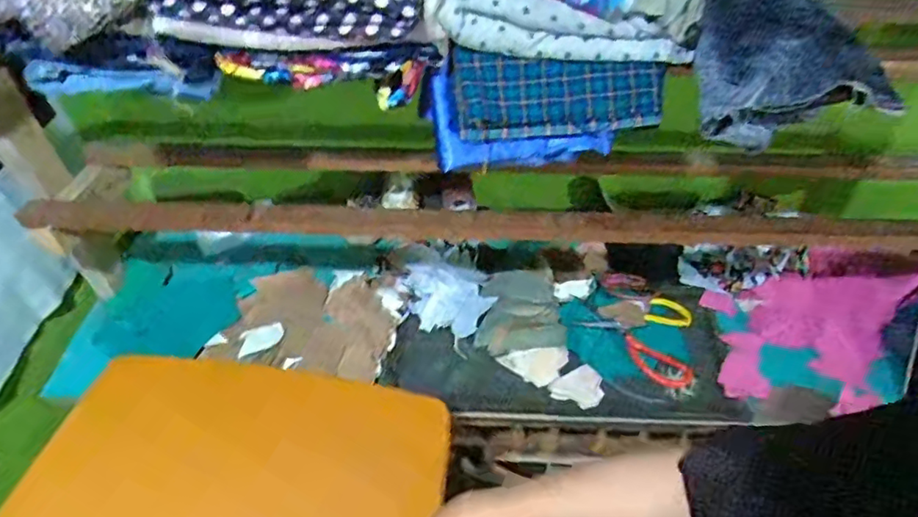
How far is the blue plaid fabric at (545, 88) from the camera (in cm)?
59.5
